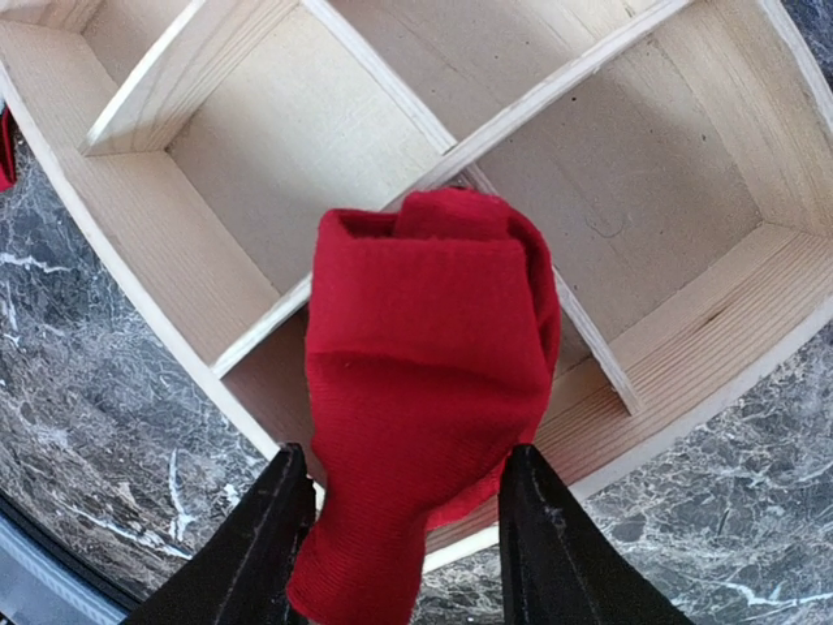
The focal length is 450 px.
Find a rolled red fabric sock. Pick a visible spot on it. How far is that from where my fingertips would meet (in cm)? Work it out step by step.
Where the fingertips would meet: at (409, 472), depth ≈ 8.1 cm
Rolled red fabric sock: at (430, 327), depth ≈ 7.2 cm
Ahead = object depth - fingertip depth = 7.2 - 8.1 = -0.9 cm
Right of the fingertips ≈ 0.3 cm
Down from the fingertips ≈ -2.8 cm
Straight-line distance = √(ahead² + right² + down²) = √((-0.9)² + 0.3² + (-2.8)²) = 3.0 cm
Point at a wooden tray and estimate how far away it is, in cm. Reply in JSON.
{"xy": [651, 195], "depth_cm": 11.7}
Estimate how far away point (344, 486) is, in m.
0.072
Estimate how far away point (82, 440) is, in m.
0.196
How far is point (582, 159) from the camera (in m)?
0.118
